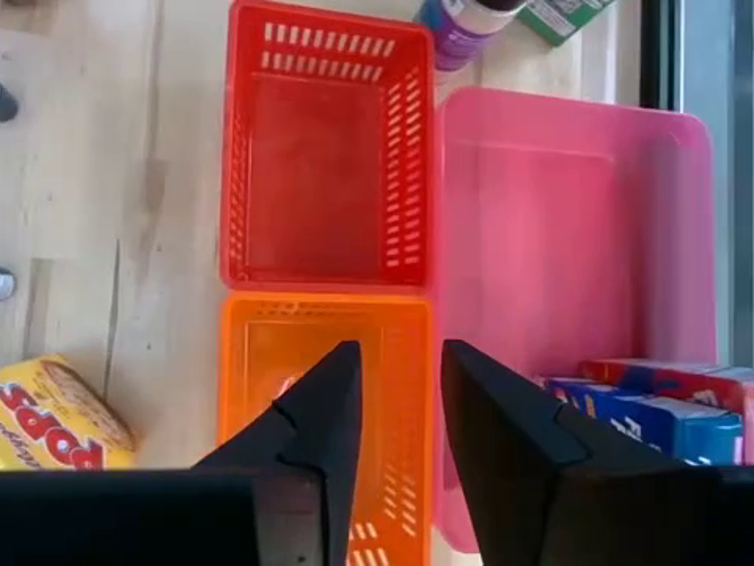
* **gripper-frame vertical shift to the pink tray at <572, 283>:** 7.4 centimeters down
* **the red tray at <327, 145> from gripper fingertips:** 24.7 centimeters
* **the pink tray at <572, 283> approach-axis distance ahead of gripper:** 24.8 centimeters
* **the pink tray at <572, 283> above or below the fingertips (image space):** above
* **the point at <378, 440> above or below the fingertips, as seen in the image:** below
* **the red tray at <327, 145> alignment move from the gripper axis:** 3.5 centimeters left and 2.2 centimeters up
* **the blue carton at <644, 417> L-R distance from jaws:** 12.9 centimeters right
